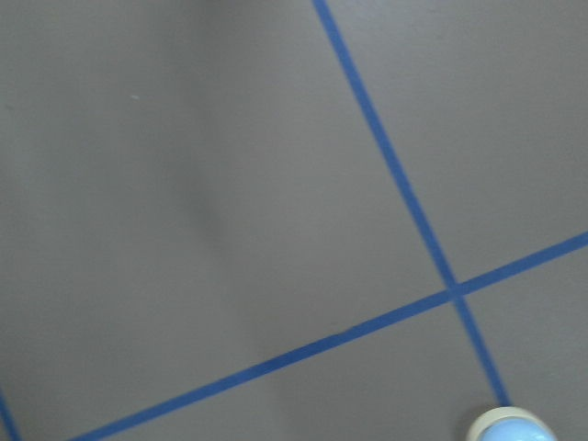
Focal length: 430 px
Question: Does the spot at (166, 169) sit beyond the 500mm mark from the camera?
Answer: no

Question: What's the camera's distance to the spot at (125, 105) (mm)?
Answer: Looks like 345mm.

Question: please estimate depth for the spot at (582, 246)
(in mm)
Answer: About 320mm.

Question: is the spot at (193, 50) closer than 200mm to the camera
Answer: no

Question: How far into the scene is the spot at (146, 306), counting from the camera (mm)?
Answer: 349mm or so.

Question: Quick sanity check: the spot at (305, 346) more than 800mm out from the camera?
Answer: no

